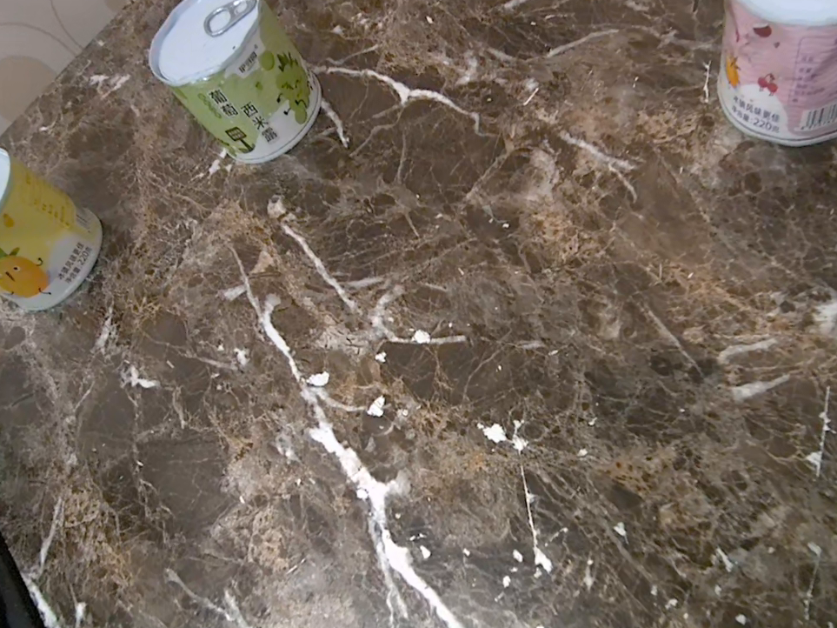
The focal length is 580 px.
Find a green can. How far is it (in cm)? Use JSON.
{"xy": [227, 59], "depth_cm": 31.8}
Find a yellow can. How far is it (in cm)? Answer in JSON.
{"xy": [1, 225], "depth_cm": 33.7}
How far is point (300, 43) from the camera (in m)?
0.407
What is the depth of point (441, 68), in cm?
35.8
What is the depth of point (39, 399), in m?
0.357
